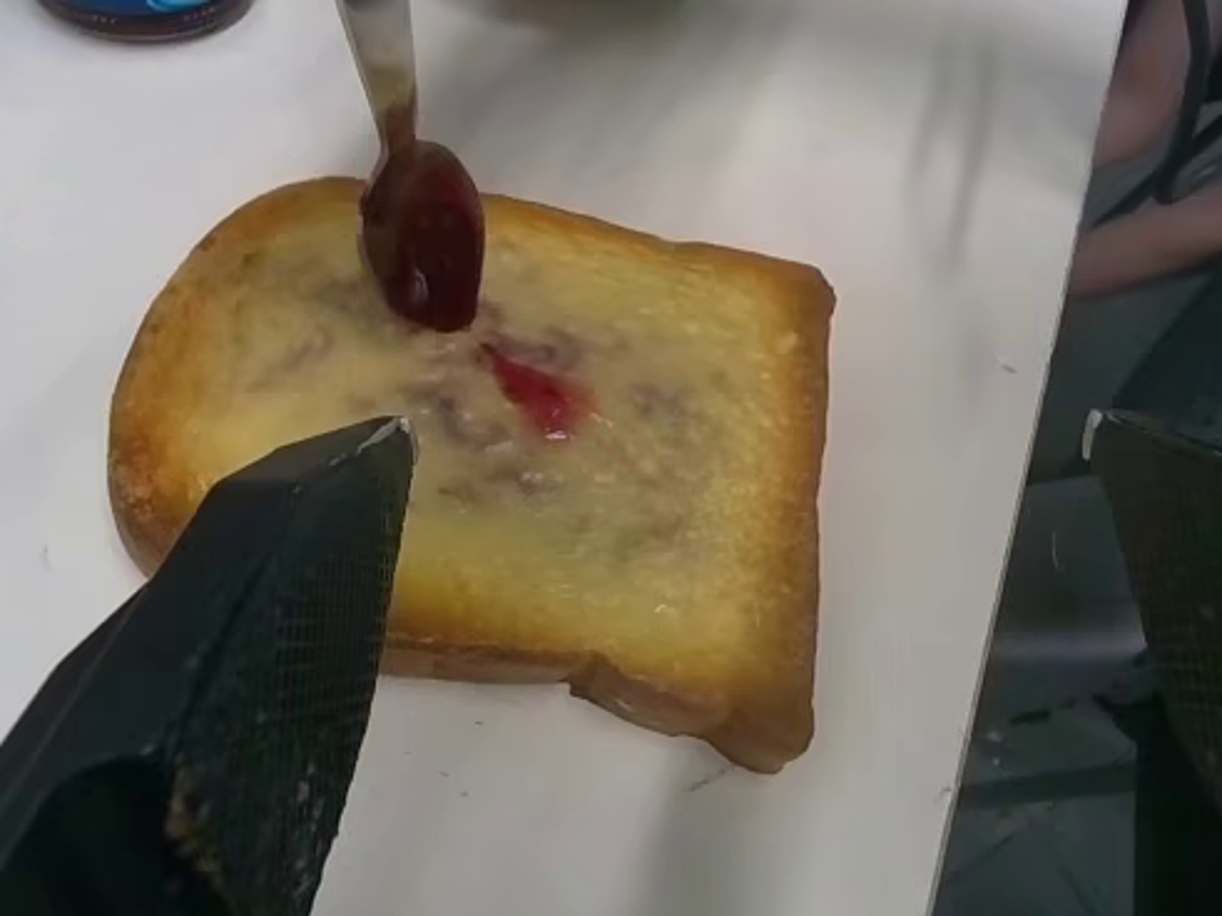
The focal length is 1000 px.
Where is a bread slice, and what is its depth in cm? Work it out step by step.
Pixel: (628, 558)
Endpoints: (124, 364), (815, 526)
Size in the image = sqrt((815 - 124)^2 + (526 - 364)^2) = 710 px
Physical size ≈ 13.8 cm
Depth = focal length * physical size / size in the image = 1000 * 13.8 / 710 = 19.4 cm
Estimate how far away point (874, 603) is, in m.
0.21
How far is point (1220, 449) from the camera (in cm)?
8.1
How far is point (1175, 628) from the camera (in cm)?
8.7
